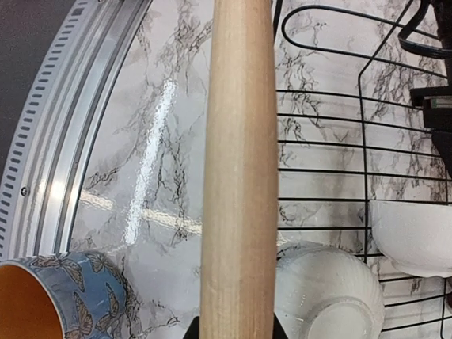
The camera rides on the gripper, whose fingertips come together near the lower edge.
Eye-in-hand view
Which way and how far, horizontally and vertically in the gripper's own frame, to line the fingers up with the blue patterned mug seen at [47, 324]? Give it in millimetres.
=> 166 left; 110 down
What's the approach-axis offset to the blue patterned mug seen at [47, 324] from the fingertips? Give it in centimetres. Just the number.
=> 5.5
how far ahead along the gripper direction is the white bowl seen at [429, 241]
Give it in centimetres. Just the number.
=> 4.6
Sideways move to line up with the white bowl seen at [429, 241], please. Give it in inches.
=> 5.0 right
